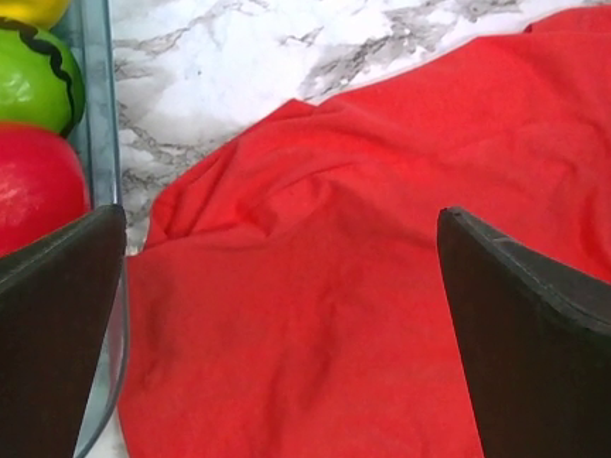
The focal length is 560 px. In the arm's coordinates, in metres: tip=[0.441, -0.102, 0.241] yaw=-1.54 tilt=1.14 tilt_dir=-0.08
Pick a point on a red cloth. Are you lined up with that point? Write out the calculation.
Red cloth: pixel (294, 359)
Going straight down, the gripper lands at: (220, 260)
Error right in the image: about 0.049 m
Error up in the image: about -0.060 m
Image right, in the arm's axes = (cos(yaw), sin(yaw)) = (cos(-1.54), sin(-1.54)) = (0.031, -1.000)
Image up, in the arm's axes = (-sin(yaw), cos(yaw)) = (1.000, 0.031)
Move = error right * image right + error up * image up = 0.049 * (0.031, -1.000) + (-0.060) * (1.000, 0.031) = (-0.058, -0.051) m
Goal = tip + move = (0.441, -0.102) + (-0.058, -0.051) = (0.383, -0.153) m
Length of the move = sqrt((-0.058)^2 + (-0.051)^2) = 0.077 m
Lined up (within 0.02 m)? 0.077 >= 0.02, so no
